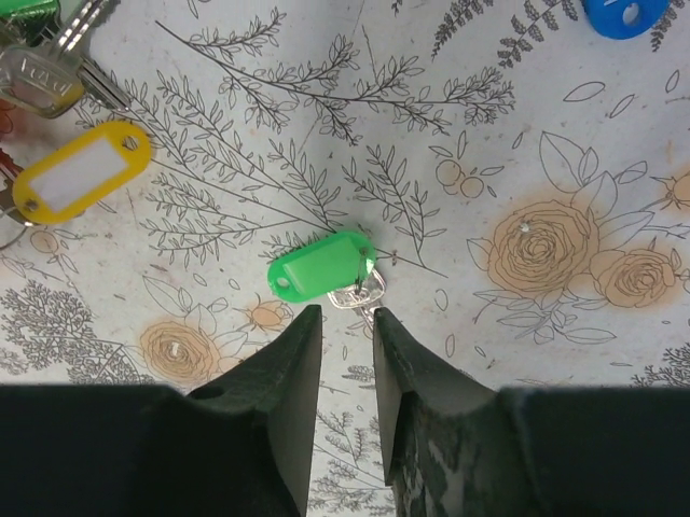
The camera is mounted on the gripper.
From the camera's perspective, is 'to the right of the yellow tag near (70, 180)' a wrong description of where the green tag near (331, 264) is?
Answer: no
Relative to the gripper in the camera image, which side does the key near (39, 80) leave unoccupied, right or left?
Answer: right
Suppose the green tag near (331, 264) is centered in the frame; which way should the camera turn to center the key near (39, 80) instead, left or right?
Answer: left
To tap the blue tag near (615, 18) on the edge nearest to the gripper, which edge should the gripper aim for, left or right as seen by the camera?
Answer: left
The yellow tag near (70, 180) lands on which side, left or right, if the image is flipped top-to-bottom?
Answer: left
